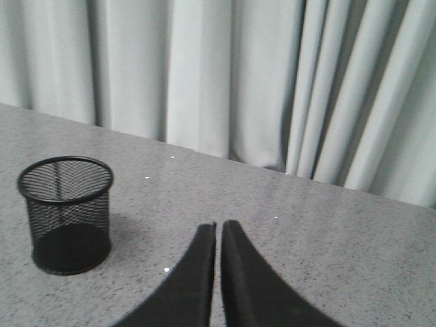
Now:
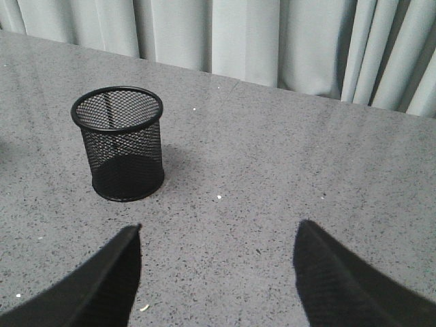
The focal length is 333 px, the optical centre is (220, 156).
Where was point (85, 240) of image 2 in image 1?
[18, 319]
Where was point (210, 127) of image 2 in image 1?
[161, 196]
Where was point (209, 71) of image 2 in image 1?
[164, 141]
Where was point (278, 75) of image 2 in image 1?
[229, 148]
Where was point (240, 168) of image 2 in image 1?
[189, 239]
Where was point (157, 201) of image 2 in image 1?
[101, 275]
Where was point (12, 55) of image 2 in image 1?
out of view
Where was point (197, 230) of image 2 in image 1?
hidden
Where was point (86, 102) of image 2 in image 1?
[34, 171]
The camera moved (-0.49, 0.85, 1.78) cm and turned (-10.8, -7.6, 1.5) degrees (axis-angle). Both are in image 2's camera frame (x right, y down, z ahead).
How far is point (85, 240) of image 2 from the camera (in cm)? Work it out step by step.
Same point in image 1: (18, 319)
Lens distortion: small
With the camera's turn undone = (18, 319) rotated by (10.8, 7.6, -1.5) degrees = (88, 243)
Disparity in x = 88 - 85 = 3 px, too small to triangulate
Depth by eye: about 32.5 cm
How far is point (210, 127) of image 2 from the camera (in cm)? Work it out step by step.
Same point in image 1: (161, 196)
Lens distortion: small
With the camera's turn undone = (161, 196) rotated by (10.8, 7.6, -1.5) degrees = (206, 134)
Disparity in y = 134 - 127 = 7 px, too small to triangulate
Depth by eye: about 49.3 cm
